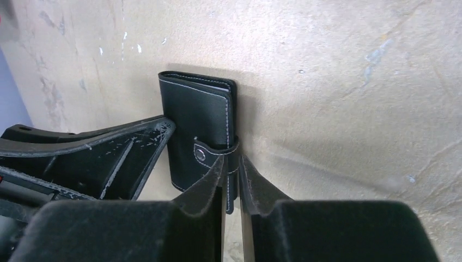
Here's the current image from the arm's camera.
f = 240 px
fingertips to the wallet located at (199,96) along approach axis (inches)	1.8
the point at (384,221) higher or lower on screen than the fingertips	lower
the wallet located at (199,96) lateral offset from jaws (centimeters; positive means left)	2.4
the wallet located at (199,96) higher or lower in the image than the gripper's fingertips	higher
